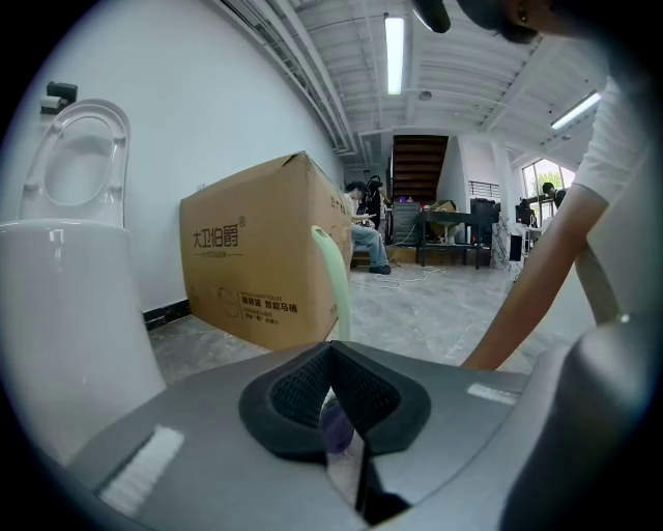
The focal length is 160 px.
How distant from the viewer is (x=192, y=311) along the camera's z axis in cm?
70.7

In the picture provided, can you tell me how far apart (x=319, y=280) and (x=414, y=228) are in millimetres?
2749

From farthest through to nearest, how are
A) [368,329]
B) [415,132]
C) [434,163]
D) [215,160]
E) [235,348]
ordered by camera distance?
1. [434,163]
2. [415,132]
3. [215,160]
4. [368,329]
5. [235,348]

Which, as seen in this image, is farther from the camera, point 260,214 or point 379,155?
point 379,155

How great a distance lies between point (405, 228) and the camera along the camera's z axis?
2.681 metres

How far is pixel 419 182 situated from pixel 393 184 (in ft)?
2.270

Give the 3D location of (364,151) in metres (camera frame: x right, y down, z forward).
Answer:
(0.808, -2.748, 3.262)

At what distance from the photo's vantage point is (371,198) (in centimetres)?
299.3

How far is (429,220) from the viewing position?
6.826ft

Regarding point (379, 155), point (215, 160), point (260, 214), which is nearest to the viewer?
point (260, 214)

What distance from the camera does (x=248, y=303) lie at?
50.9 cm

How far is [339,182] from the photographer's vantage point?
353.0 cm

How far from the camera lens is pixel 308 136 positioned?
1912 mm

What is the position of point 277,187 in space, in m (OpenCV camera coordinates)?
(-0.154, -0.225, 0.410)

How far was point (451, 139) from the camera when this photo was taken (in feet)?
7.414

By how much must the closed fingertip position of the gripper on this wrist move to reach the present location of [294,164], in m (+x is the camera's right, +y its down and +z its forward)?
(-0.108, -0.335, 0.277)

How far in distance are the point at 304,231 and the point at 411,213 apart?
282.2 cm

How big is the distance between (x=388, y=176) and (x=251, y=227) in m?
4.580

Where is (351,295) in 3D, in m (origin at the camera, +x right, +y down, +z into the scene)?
(0.150, 0.213, 1.101)

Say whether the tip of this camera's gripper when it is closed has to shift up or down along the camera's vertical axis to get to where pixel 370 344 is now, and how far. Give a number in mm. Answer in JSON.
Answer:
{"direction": "down", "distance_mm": 246}

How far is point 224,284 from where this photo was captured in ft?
1.765

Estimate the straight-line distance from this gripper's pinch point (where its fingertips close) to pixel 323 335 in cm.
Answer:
48.1

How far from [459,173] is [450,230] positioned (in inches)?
52.27

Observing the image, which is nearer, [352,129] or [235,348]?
[235,348]

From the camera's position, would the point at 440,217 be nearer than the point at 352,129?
Yes

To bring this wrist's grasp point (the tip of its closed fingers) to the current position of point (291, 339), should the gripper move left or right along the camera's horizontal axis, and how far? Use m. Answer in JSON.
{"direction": "left", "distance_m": 0.137}

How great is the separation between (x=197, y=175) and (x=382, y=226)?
3300mm
